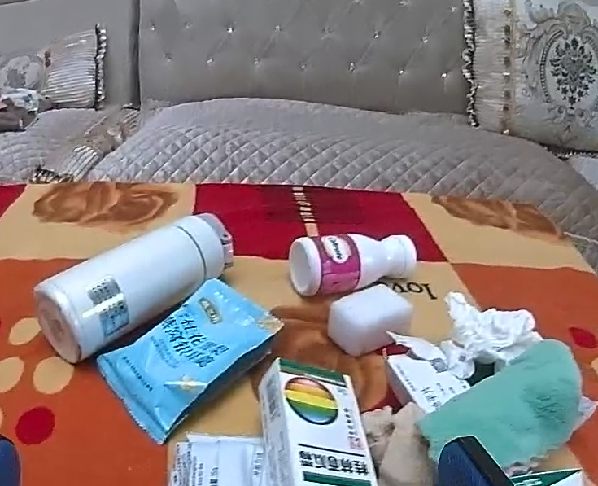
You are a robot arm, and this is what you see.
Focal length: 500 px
- How far from the camera would you say point <172, 468> is? Roughly is fine.
- 26 centimetres.
- Along the viewing direction, how far away is point <167, 220>? Roughly is fine.
- 55 centimetres.
- How far from point <597, 199> is point <430, 67>? Roughly is fine.
- 68 centimetres.
